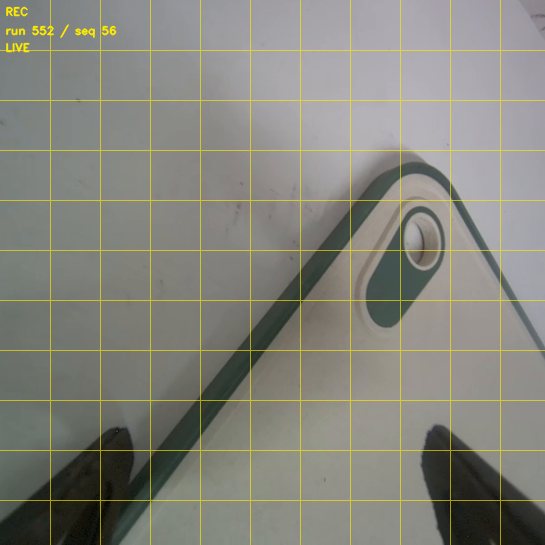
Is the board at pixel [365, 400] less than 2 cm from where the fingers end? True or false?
false

